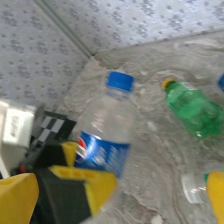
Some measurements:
Question: Left of the end effector or right of it, where's the green bottle near <192, 109>? Tell me briefly.
Answer: Right for the green bottle near <192, 109>.

Question: Given the gripper's current pointing direction, how far ahead of the fingertips is the green bottle near <192, 109> in metres? Tell me briefly.
Answer: Roughly 0.191 metres.

